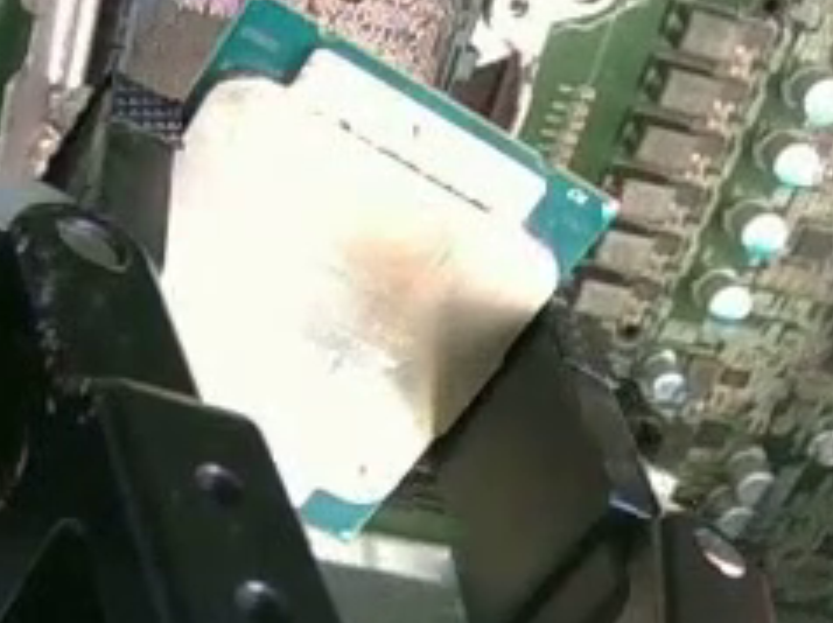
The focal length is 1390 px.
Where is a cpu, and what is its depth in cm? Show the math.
Pixel: (358, 288)
Opposite edges: (174, 160), (489, 380)
Apparent span = √((489 - 174)² + (380 - 160)²) = 384 px
Physical span ≈ 4.3 cm
Distance from the camera = focal length × physical span / apparent span = 1390 × 4.3 / 384 = 15.6 cm
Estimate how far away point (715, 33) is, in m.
0.235
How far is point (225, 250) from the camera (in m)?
0.147
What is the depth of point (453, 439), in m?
0.158
